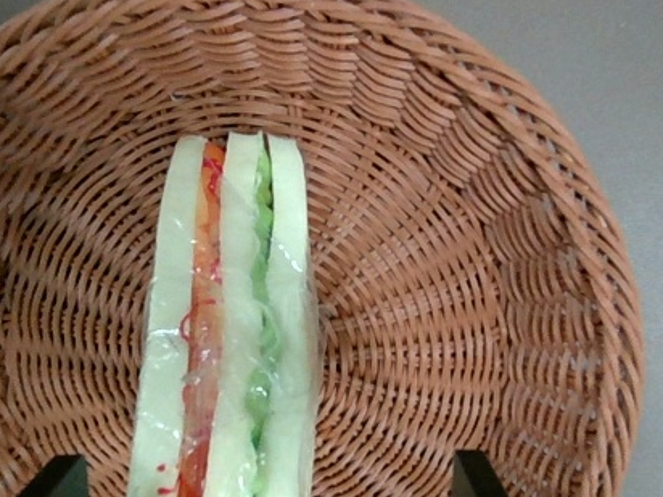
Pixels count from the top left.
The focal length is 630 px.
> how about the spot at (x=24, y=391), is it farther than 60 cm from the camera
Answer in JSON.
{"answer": false}
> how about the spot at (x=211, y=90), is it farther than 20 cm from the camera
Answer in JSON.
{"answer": true}
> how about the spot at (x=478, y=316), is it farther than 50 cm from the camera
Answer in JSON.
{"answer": false}
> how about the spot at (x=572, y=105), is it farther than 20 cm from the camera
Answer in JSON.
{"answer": true}
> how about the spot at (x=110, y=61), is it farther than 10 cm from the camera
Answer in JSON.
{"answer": true}
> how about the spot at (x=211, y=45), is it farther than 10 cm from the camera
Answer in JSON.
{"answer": true}
